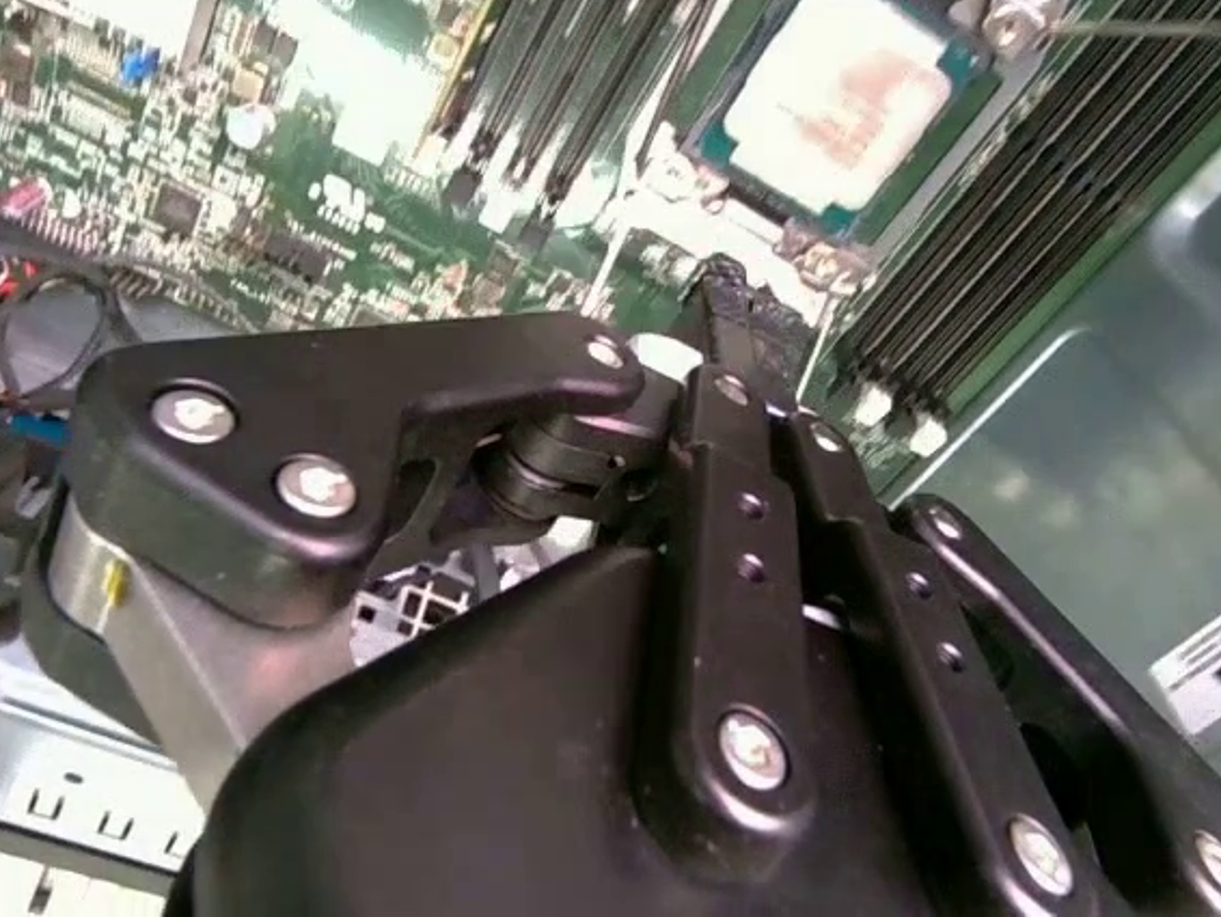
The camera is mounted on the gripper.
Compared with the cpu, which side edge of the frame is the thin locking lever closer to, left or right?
right

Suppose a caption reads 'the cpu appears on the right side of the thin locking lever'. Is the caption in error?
yes

